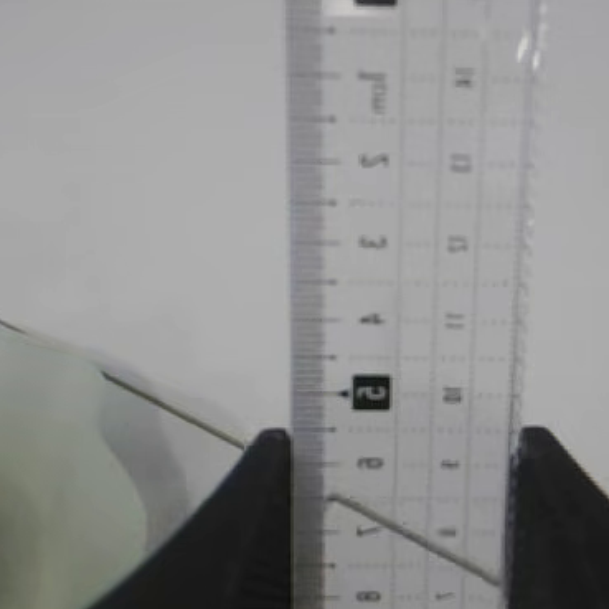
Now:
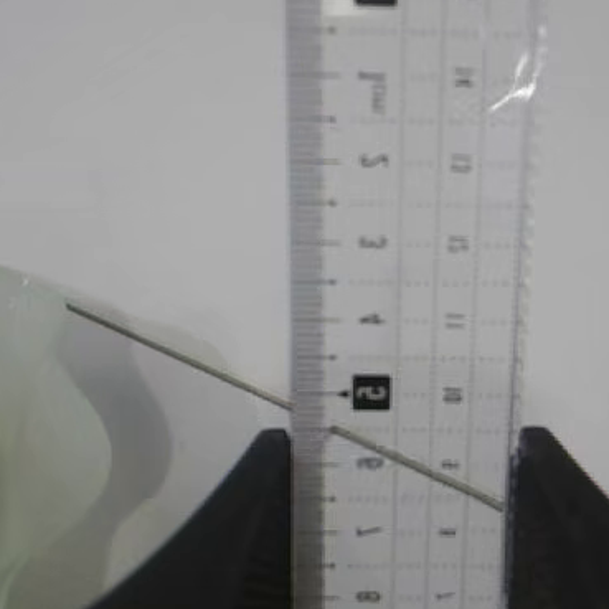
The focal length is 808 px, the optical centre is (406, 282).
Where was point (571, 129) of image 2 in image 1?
[568, 214]
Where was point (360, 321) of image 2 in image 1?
moved
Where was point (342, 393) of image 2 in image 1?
moved
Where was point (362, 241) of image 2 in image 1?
moved
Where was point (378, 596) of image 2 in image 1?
moved
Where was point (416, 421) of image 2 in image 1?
moved
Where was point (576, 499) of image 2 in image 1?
on the gripper
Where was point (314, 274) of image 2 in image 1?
moved
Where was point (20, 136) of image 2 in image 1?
[55, 205]
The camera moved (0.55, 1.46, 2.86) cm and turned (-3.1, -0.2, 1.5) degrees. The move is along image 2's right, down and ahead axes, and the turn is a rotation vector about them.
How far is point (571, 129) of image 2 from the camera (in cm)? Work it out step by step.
Match in image 1: (568, 214)
Lens distortion: small
Without the rotation = (568, 214) rotated by (3.1, 0.2, -1.5) degrees = (570, 165)
Disparity in y = 165 - 129 = 36 px
Pixels from centre = 165 - 282 = -117 px
Depth = (focal length * move down - pixels from centre * move ahead) / disparity = (808 * 1.46 - (-117) * 2.86) / 36 = (1179.68 - (-334.62)) / 36 = 1514.3 / 36 = 42.1 cm
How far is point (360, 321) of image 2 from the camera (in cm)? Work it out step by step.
Match in image 1: it moved, so can't triangulate
Depth by eye: about 10.8 cm
